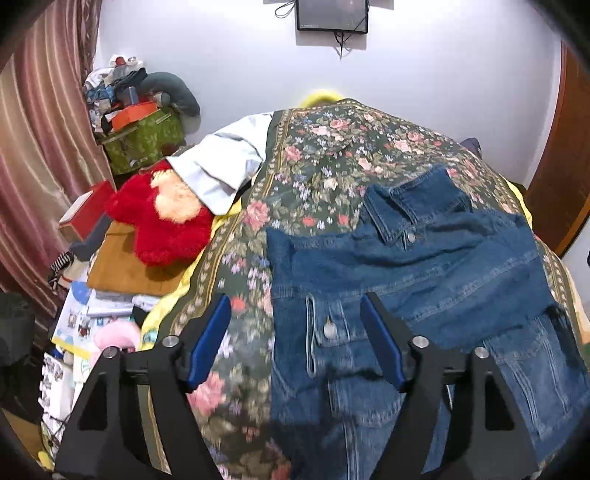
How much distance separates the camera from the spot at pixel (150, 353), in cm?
Roughly 6.3 centimeters.

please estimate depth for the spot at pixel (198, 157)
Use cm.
That's 50.1 centimeters.

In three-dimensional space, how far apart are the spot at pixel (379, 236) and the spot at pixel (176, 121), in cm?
Estimated: 155.7 centimeters.

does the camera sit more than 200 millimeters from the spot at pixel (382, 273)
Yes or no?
Yes.

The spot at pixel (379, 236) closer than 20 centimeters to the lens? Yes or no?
No.

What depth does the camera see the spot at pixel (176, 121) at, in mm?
Roughly 1269 millimeters from the viewpoint.

